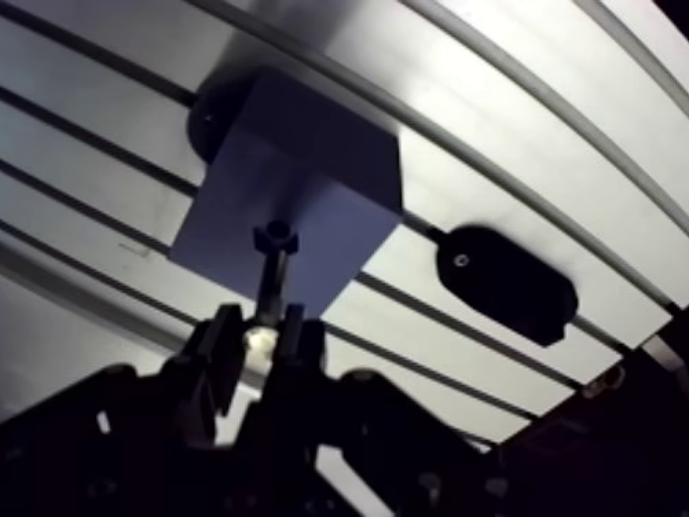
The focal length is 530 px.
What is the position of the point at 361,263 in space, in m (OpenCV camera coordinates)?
(0.007, 0.002, 0.218)

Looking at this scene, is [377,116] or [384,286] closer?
[377,116]

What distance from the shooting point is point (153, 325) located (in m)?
0.358

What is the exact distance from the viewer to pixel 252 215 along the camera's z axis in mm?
206

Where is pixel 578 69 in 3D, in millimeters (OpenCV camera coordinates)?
(112, -92, 225)

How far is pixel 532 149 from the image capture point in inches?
10.02

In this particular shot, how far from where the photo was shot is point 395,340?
35.0 cm

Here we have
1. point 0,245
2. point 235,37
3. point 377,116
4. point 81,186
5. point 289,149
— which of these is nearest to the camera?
point 289,149

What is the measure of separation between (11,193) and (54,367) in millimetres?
163

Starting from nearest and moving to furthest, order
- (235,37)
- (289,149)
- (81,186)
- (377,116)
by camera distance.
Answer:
(289,149) < (235,37) < (377,116) < (81,186)

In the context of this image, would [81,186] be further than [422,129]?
Yes

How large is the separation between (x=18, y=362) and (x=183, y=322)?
17.5cm

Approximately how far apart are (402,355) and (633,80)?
0.231 meters

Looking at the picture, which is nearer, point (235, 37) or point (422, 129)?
point (235, 37)

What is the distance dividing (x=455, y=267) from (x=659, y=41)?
16.7 cm

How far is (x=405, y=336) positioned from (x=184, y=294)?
148 millimetres

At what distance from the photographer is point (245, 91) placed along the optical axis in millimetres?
238

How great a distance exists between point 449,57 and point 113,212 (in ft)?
0.684

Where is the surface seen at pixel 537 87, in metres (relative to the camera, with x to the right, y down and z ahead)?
(0.095, -0.086, 0.240)

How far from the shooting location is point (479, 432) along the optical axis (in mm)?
419

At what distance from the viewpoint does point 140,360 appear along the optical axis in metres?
0.361

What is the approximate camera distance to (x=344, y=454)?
128mm

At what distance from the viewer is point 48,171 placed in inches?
10.92
